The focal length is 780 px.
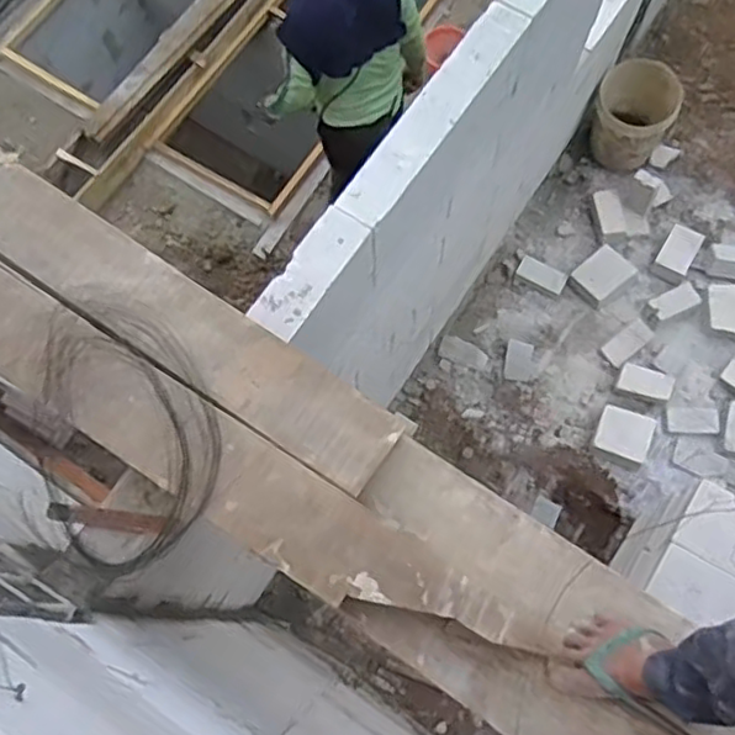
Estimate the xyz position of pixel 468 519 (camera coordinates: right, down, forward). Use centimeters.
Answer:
(16.6, 25.1, 128.9)

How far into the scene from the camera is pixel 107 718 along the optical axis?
35.74 inches

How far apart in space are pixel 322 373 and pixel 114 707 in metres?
0.57

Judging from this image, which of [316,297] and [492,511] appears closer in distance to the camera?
[492,511]

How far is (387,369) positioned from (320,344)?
265 millimetres

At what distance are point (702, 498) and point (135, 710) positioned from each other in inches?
71.77

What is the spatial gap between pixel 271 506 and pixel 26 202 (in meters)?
0.70

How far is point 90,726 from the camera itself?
84.4 centimetres

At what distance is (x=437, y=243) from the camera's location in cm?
249.3

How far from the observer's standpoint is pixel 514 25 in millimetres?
1750

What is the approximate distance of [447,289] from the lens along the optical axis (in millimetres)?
2682

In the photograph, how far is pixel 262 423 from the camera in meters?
1.25

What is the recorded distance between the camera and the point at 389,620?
123.9 cm

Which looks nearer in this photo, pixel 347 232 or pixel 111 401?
pixel 111 401

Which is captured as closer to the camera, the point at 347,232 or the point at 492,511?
the point at 492,511

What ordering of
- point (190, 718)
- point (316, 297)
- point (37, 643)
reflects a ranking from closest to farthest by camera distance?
1. point (37, 643)
2. point (190, 718)
3. point (316, 297)

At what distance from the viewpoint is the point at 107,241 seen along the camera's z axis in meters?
1.36

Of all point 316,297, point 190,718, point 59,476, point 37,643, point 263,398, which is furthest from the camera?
point 59,476

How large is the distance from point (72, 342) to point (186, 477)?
0.979ft

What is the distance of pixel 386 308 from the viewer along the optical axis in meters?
2.57

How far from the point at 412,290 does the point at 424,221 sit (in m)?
0.23

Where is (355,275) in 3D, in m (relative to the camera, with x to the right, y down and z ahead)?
(-0.037, -0.294, 2.500)

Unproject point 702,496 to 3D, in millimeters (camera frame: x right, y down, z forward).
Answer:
(983, 378, 2297)
